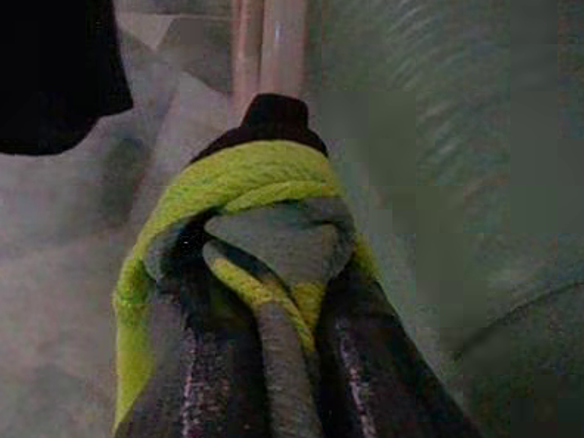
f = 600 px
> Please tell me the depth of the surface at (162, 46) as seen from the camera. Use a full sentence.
Relative to the camera, the surface at (162, 46) sits at a depth of 43.9in.
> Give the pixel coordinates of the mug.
I can't find the mug in this picture.
